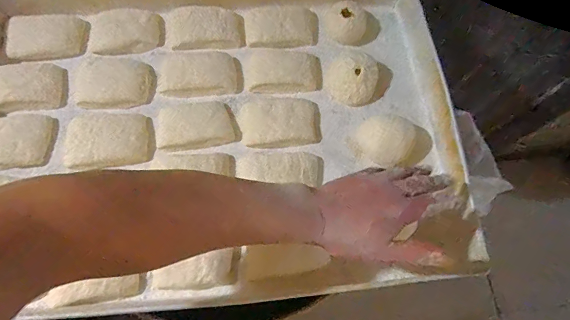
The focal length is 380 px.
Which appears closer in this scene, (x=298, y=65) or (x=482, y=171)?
(x=298, y=65)

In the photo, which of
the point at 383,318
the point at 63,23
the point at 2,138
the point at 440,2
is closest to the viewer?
the point at 2,138

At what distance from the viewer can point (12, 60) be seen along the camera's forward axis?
49.7cm

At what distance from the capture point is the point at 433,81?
0.52 m

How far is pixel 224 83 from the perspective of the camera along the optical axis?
0.52 metres

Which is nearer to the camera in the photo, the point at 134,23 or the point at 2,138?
the point at 2,138

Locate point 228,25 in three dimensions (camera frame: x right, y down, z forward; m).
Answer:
(-0.083, -0.198, 0.547)

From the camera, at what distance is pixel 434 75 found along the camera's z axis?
52.0 centimetres

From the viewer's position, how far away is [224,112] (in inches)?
20.09

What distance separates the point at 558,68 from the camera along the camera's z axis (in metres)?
0.84

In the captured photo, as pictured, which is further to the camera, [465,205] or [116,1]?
[116,1]

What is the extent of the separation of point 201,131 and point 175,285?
19.6 centimetres

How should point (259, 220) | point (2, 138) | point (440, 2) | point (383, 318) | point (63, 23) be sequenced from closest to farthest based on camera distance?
point (259, 220)
point (2, 138)
point (63, 23)
point (440, 2)
point (383, 318)

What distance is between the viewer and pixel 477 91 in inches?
36.43

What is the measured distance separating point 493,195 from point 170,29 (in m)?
0.71

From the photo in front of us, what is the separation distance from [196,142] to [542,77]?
30.88 inches

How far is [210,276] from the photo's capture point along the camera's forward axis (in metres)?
0.42

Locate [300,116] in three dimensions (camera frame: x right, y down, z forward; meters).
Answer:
(0.020, -0.058, 0.500)

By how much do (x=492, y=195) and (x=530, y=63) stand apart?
0.30m

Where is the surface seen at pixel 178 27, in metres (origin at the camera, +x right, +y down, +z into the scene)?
(-0.156, -0.195, 0.538)

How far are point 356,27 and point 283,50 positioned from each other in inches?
4.40

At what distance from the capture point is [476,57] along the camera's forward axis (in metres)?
0.90

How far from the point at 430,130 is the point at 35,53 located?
21.99 inches
